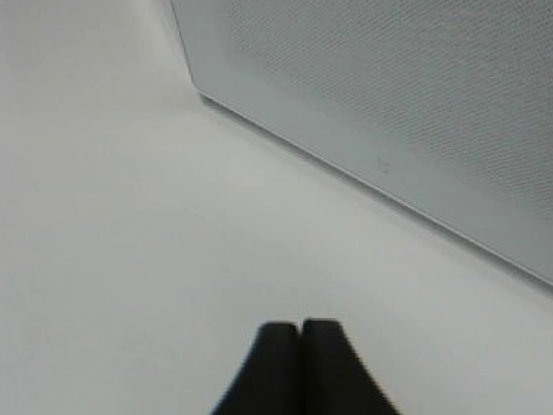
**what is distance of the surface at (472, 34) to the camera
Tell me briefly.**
Roughly 12.7 in.

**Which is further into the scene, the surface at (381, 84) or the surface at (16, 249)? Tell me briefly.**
I think the surface at (16, 249).

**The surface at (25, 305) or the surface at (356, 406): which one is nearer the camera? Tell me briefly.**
It looks like the surface at (356, 406) is nearer.

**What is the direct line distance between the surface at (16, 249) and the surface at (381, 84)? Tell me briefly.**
Looks like 10.2 in.

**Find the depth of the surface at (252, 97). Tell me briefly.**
Somewhere near 20.0 in.

